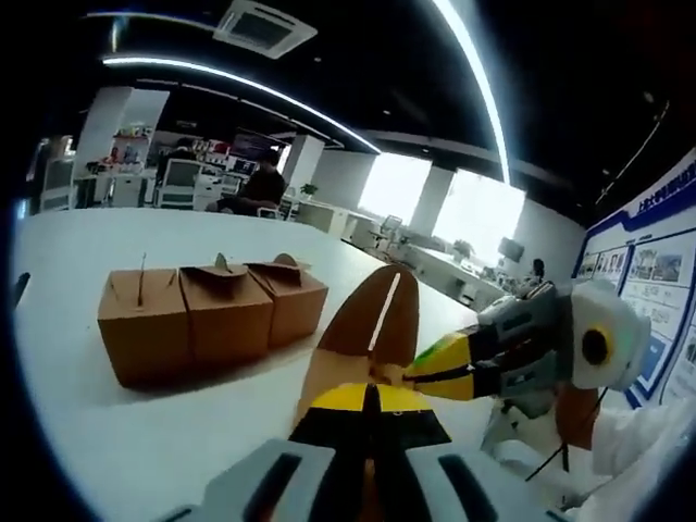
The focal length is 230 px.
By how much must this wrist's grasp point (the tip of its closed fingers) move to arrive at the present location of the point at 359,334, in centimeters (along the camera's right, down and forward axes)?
(-0.1, -0.8, 4.7)

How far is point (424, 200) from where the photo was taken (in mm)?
4520

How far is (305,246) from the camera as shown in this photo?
2.703 feet

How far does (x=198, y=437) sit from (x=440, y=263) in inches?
95.60

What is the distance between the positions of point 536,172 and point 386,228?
322.0 cm

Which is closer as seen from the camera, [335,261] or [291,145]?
[335,261]

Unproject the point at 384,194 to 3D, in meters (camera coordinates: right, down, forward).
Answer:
(0.457, -1.938, 5.041)

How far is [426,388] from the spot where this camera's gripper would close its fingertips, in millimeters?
52

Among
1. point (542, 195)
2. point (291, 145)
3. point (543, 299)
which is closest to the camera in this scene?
point (543, 299)

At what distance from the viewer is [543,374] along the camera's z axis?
126 mm

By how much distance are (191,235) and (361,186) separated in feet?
17.02

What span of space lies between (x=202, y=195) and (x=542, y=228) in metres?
5.40

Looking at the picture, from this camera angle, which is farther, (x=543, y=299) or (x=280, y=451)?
(x=543, y=299)

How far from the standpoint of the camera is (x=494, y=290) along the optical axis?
195.1 centimetres

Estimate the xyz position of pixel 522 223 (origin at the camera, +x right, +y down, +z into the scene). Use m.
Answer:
(2.979, -1.035, 3.506)

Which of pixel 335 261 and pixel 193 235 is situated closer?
pixel 193 235

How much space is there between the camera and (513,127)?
1999 mm

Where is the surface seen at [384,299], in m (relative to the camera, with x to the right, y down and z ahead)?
(0.015, 0.016, 0.172)

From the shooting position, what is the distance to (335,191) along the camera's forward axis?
219.70 inches

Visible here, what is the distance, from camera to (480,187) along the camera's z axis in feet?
12.57

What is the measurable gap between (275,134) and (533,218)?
662.8 cm

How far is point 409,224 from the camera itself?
4728 millimetres

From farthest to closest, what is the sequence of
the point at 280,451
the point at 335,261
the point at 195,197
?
the point at 195,197 > the point at 335,261 > the point at 280,451

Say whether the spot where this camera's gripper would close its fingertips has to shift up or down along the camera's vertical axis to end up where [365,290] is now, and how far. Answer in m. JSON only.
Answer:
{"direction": "up", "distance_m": 0.041}

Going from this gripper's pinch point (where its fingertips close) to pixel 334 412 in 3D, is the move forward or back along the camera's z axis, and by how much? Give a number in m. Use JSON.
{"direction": "back", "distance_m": 0.043}

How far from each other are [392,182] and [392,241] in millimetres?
1528

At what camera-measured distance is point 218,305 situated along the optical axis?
187mm
